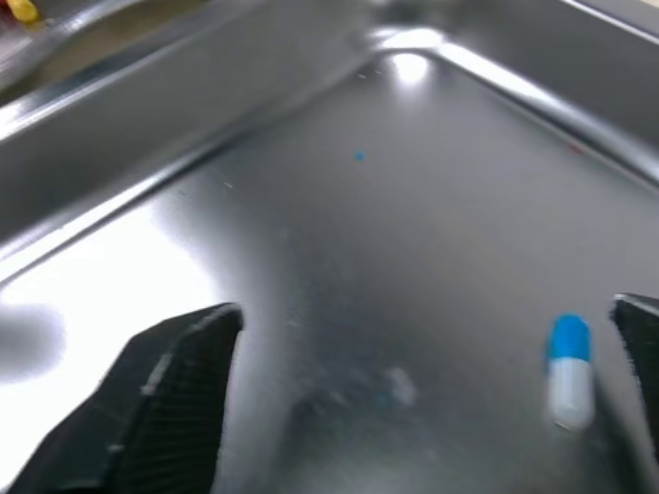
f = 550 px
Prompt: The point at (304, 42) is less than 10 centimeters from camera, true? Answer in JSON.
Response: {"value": false}

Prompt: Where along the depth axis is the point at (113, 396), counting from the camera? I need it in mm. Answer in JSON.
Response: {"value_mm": 67}

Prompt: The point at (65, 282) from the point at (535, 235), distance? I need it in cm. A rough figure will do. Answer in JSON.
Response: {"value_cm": 11}

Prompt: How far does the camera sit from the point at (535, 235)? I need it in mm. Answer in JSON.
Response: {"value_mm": 126}

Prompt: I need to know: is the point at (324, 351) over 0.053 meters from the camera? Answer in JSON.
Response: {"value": true}

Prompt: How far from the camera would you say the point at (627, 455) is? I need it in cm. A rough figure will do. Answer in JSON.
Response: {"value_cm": 9}

